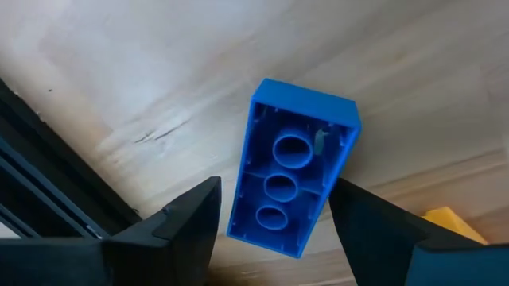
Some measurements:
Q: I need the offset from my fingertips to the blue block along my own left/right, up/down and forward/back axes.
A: 0.3 cm right, 1.4 cm up, 1.7 cm back.
